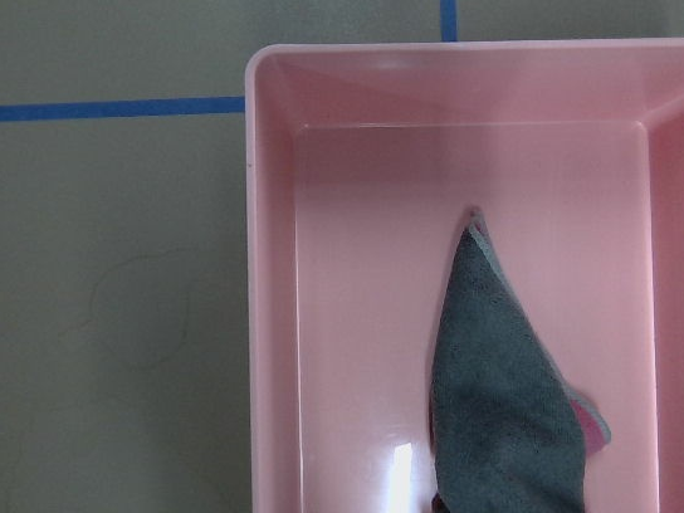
Q1. Who's farther from the camera here, the spot at pixel (160, 512) or the pink bin at (273, 346)?
A1. spot at pixel (160, 512)

Q2. Who's farther from the camera here, the spot at pixel (150, 107) or the dark grey cloth at (512, 423)?
A2. spot at pixel (150, 107)

Q3. Who's farther from the camera here, the spot at pixel (260, 240) or the spot at pixel (418, 180)?
A3. spot at pixel (418, 180)

Q4. Would you say the spot at pixel (71, 455) sits under 20 in away from the camera?
A4. Yes.

Q5. Tell me how far into the scene the spot at pixel (496, 352) sits, measured from the camera. Give it in inches. Number only.
A5. 13.5

Q6. Give me the depth of the spot at pixel (654, 463). Give it in inches. Number only.
A6. 13.9

